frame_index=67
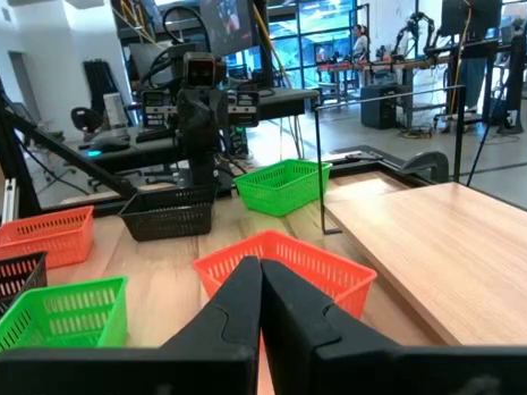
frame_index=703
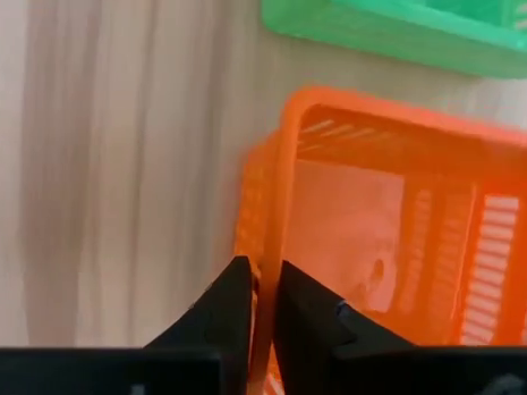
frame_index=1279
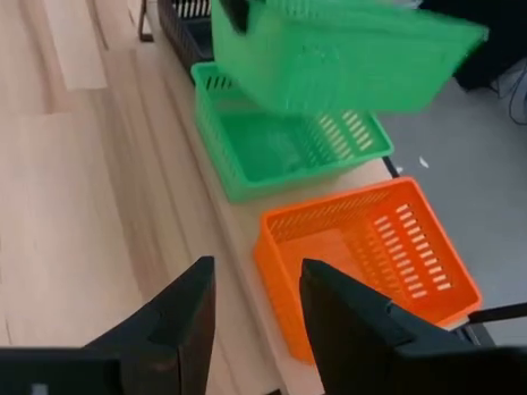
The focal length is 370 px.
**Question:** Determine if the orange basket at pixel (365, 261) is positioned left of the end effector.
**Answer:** No

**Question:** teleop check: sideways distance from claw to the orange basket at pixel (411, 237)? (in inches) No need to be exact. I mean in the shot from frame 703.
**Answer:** Right 3 inches

